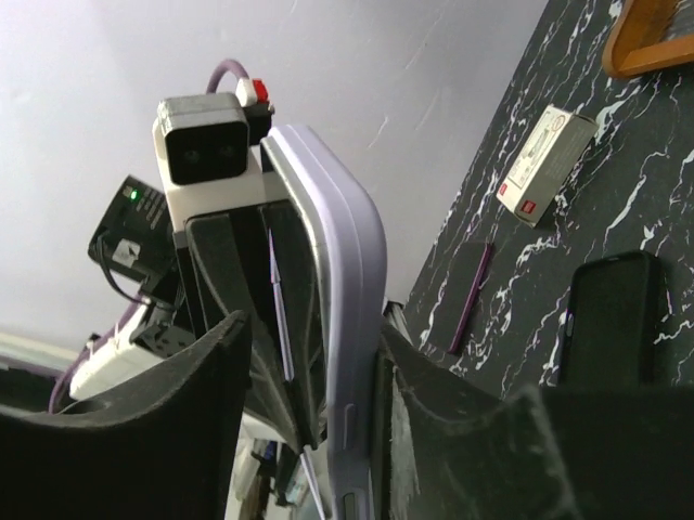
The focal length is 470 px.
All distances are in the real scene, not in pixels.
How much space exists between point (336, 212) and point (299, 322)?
0.120 m

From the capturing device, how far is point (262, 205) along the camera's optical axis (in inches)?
9.87

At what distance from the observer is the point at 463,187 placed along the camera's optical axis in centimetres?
72.4

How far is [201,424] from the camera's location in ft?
0.305

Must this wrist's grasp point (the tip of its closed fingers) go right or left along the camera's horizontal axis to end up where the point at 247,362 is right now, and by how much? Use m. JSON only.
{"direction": "left", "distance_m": 0.018}

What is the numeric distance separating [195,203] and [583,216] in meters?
0.359

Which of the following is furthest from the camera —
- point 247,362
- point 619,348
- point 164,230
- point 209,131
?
point 619,348

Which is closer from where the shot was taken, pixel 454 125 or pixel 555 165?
pixel 555 165

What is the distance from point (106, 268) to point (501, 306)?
39.5cm

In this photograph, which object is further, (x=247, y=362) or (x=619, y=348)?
(x=619, y=348)

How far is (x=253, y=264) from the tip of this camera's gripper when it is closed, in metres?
0.093

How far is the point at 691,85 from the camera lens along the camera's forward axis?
373mm

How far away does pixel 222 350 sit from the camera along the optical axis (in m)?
0.112

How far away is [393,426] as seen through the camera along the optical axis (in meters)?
0.087

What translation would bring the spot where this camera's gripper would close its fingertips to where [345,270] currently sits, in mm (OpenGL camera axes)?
(13, 17, 39)

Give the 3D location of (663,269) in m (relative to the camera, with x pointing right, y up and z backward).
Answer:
(0.226, -0.007, -0.343)

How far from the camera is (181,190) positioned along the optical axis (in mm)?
247

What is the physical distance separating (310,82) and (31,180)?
45.9cm

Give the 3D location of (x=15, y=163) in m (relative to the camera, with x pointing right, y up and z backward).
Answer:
(-0.511, 0.150, -0.700)

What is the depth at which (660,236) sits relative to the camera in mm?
354

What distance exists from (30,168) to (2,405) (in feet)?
1.650

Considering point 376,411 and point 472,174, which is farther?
point 472,174

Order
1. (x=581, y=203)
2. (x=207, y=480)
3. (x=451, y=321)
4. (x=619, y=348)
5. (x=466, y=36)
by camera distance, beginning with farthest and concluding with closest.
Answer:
(x=466, y=36), (x=451, y=321), (x=581, y=203), (x=619, y=348), (x=207, y=480)

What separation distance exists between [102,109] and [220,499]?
722mm

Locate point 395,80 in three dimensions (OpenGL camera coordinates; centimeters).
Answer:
(7.2, 27.0, -71.1)

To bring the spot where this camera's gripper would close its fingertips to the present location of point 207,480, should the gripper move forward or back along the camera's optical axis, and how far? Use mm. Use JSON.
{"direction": "back", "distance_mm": 51}

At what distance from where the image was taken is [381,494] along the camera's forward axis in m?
0.107
